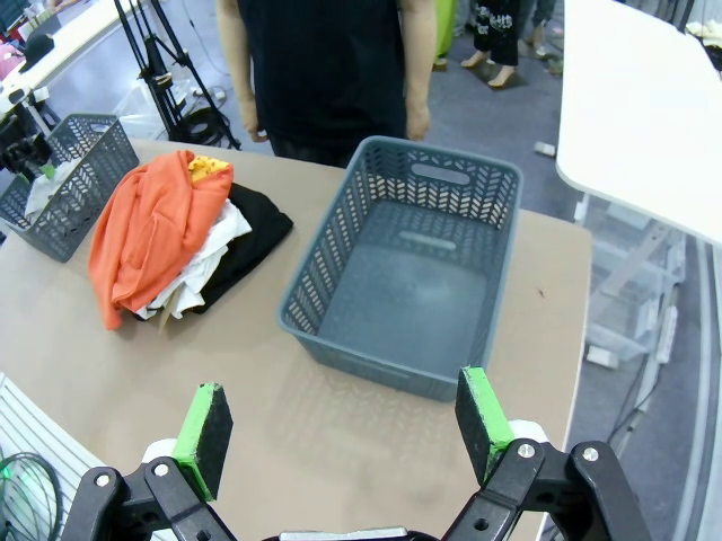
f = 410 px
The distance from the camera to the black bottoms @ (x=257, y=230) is 60.3 centimetres.
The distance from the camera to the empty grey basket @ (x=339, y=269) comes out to 56.8 centimetres.
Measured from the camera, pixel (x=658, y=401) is 122.5 centimetres away.
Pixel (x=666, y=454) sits 112.2 centimetres from the camera.
